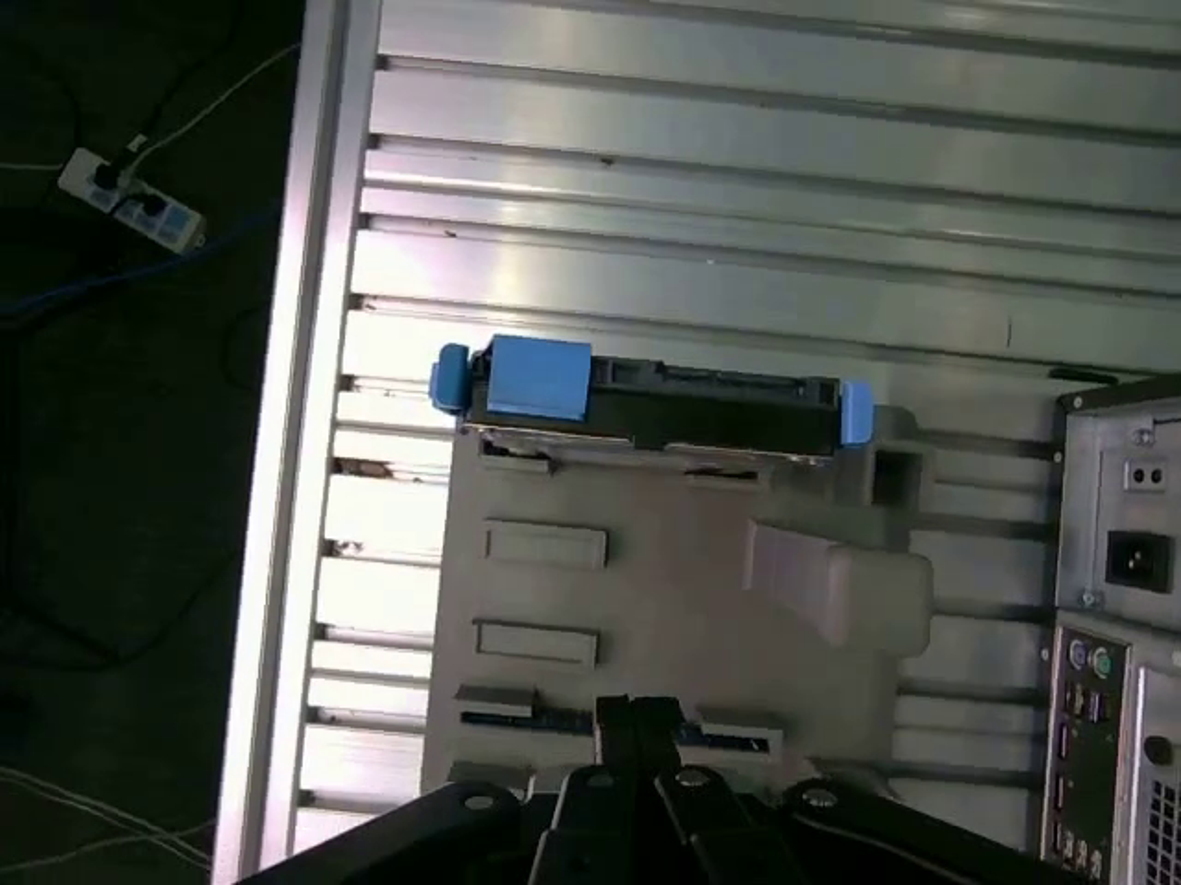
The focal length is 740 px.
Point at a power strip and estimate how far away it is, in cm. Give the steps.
Pixel: (178, 229)
Opposite edges: (67, 165), (204, 242)
Size in the image = √((204 − 67)² + (242 − 165)²) = 157 px
Real size ≈ 25.2 cm
Distance from the camera = focal length × real size ÷ size in the image = 740 × 25.2 ÷ 157 = 118.8 cm
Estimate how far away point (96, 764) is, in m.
1.161
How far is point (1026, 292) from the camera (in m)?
0.358
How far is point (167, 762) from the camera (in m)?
1.162
